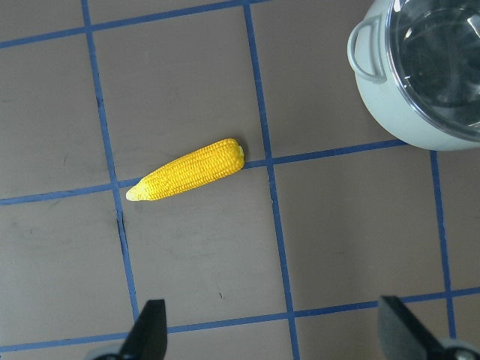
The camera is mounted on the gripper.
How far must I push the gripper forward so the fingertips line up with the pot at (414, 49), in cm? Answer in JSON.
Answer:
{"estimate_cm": 30.9}
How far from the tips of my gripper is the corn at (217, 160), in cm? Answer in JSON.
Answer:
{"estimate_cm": 33.4}
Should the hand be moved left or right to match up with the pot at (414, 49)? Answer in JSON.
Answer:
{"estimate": "right"}
